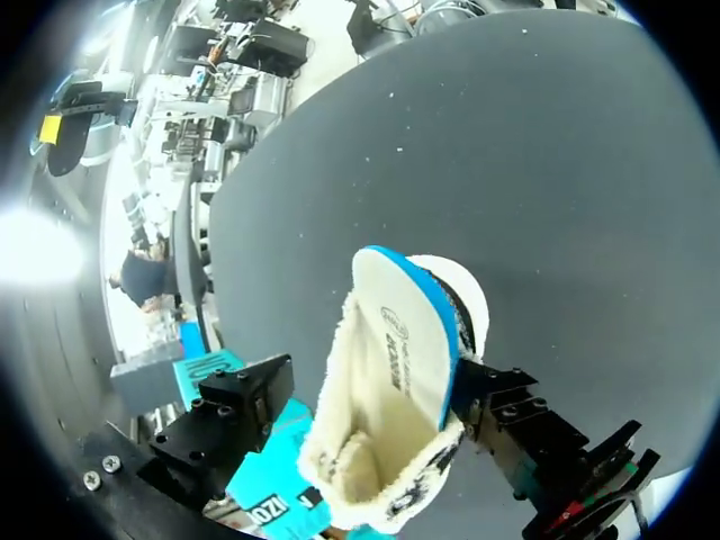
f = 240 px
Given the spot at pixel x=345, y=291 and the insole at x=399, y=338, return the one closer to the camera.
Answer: The insole at x=399, y=338
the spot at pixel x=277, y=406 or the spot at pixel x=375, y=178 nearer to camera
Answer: The spot at pixel x=277, y=406
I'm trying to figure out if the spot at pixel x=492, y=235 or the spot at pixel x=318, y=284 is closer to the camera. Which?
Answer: The spot at pixel x=492, y=235
